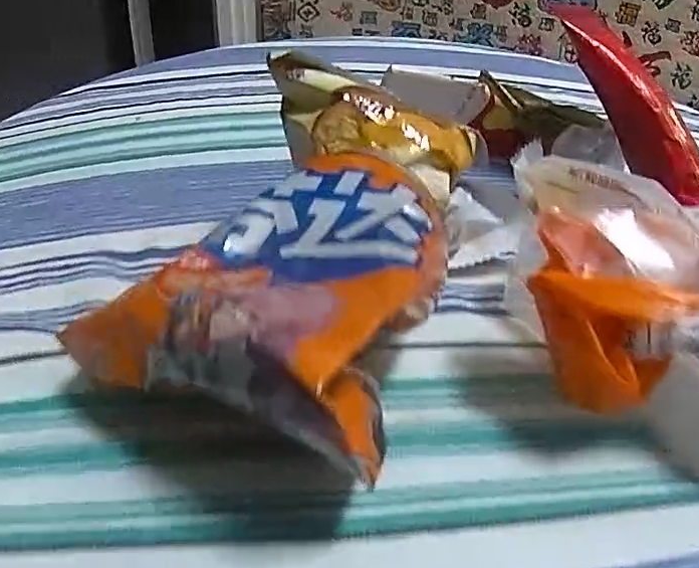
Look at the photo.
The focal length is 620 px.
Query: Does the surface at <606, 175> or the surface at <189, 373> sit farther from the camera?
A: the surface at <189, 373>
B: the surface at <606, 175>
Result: B
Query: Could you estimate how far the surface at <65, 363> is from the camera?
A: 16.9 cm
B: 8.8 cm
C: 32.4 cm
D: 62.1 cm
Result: A
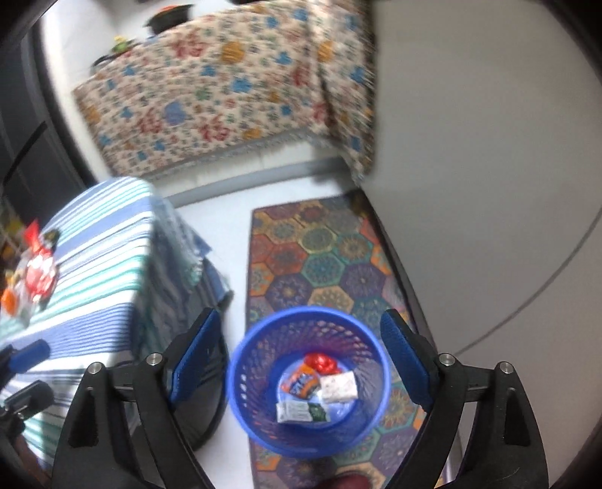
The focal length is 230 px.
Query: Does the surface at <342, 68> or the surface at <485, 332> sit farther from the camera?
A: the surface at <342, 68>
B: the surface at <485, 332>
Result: A
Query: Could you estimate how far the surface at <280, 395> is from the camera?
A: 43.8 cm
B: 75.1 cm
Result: A
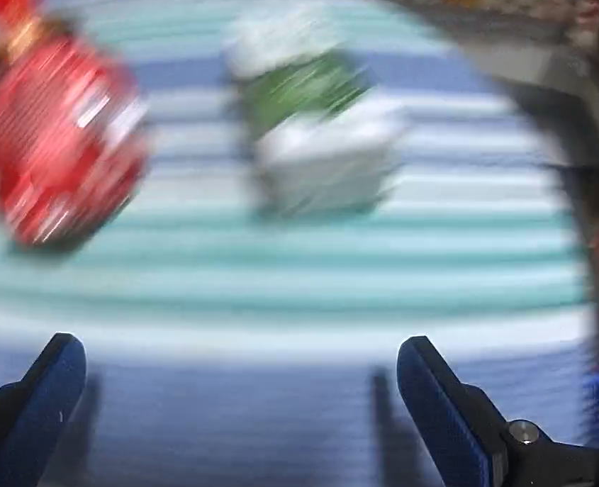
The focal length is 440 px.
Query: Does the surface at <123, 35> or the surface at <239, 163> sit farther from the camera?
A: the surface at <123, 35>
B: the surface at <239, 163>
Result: A
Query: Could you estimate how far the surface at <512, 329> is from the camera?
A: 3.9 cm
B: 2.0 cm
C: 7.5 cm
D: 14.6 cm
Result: D
